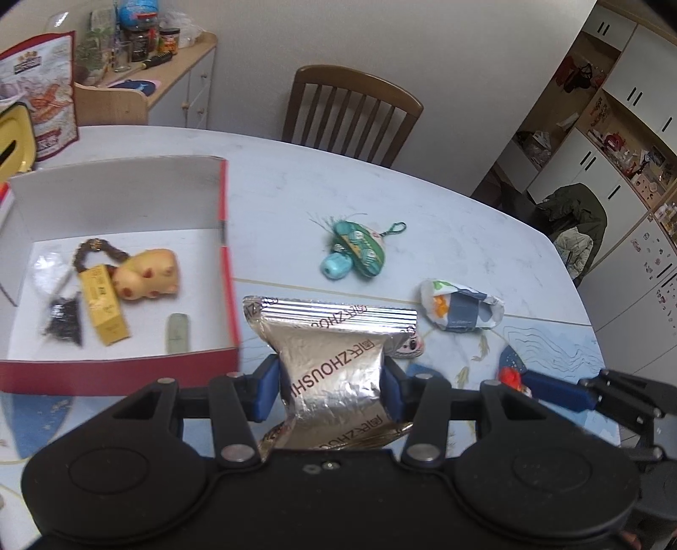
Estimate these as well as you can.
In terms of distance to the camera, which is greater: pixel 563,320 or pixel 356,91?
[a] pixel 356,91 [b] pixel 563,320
[a] pixel 356,91
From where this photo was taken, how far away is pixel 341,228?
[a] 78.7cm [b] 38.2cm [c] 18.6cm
[b] 38.2cm
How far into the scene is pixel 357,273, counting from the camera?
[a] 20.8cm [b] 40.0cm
[b] 40.0cm
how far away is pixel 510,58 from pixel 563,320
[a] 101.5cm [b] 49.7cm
[a] 101.5cm
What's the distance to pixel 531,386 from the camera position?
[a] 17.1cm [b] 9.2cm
[a] 17.1cm
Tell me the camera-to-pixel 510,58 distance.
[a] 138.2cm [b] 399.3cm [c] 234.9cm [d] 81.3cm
[d] 81.3cm
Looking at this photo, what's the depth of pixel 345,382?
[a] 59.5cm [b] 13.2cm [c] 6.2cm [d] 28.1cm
[b] 13.2cm
